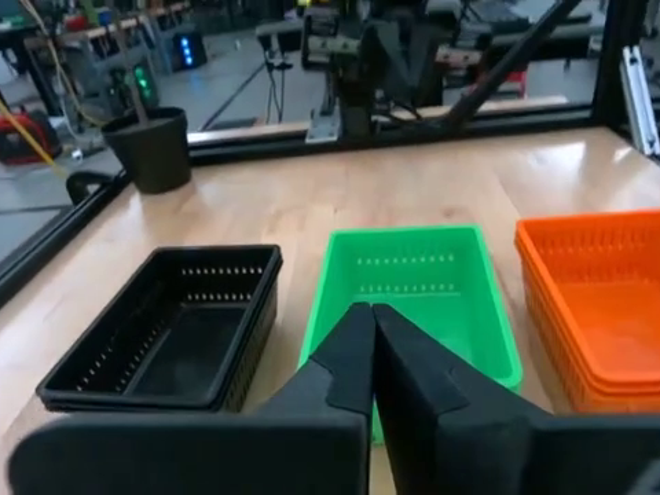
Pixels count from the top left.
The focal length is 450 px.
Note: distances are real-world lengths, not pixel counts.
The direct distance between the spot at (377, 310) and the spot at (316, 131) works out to twenty-six inches.
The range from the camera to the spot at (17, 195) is one hundred twenty inches.
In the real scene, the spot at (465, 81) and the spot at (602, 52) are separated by twelve inches, point to point.
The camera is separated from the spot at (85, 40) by one hundred forty-seven inches.
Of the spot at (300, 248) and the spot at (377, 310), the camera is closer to the spot at (377, 310).
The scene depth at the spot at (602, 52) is twenty-four inches.
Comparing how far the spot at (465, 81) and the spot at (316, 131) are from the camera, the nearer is the spot at (465, 81).
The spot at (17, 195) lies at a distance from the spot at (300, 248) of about one hundred thirty-one inches.
